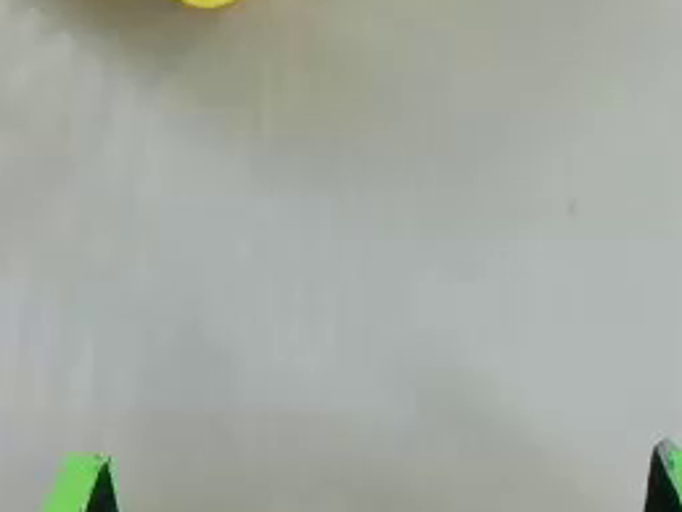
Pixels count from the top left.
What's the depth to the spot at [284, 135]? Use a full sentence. The spot at [284, 135] is at a depth of 26.0 cm.
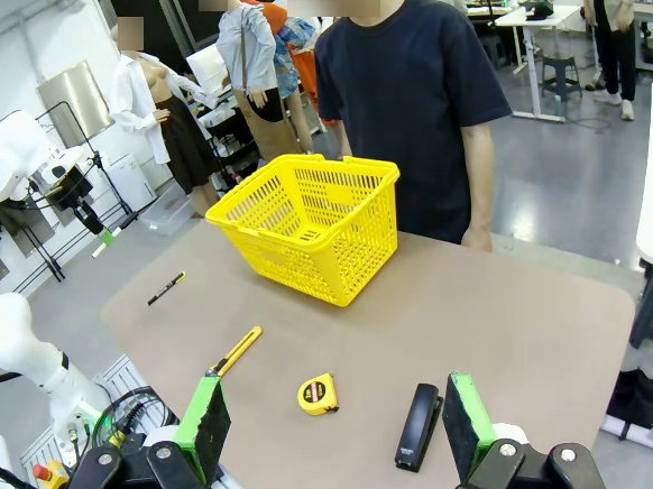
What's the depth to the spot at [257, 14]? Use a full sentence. The spot at [257, 14] is at a depth of 192.3 cm.
